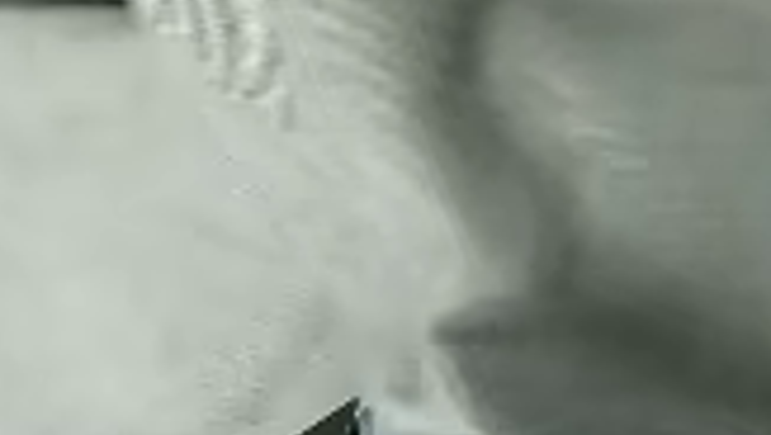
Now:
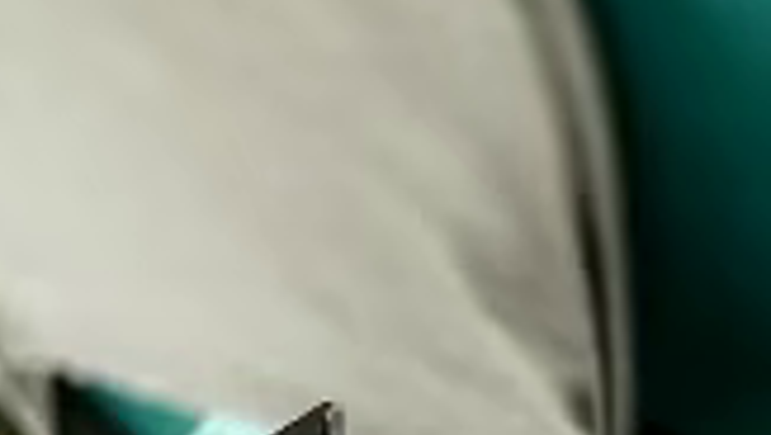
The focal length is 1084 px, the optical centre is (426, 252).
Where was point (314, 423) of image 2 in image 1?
on the gripper
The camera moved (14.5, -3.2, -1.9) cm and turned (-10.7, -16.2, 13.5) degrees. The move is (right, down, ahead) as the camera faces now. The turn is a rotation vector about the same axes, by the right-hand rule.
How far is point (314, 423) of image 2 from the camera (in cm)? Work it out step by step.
Match in image 1: it moves with the camera, so can't triangulate
Depth ≈ 18.7 cm
